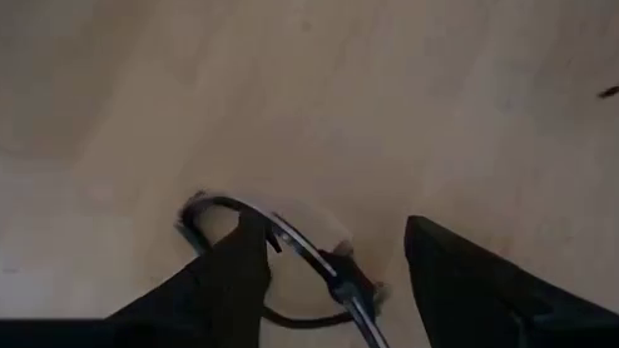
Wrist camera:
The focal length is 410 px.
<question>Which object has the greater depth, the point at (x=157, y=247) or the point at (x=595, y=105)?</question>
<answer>the point at (x=157, y=247)</answer>
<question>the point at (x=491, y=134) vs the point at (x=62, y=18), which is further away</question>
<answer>the point at (x=62, y=18)</answer>
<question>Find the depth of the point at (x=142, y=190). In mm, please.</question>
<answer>215 mm</answer>
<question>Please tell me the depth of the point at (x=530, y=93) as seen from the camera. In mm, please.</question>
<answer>181 mm</answer>
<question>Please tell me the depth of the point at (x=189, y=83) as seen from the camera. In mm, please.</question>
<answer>217 mm</answer>
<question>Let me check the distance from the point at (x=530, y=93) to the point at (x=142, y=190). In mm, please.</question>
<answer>196 mm</answer>
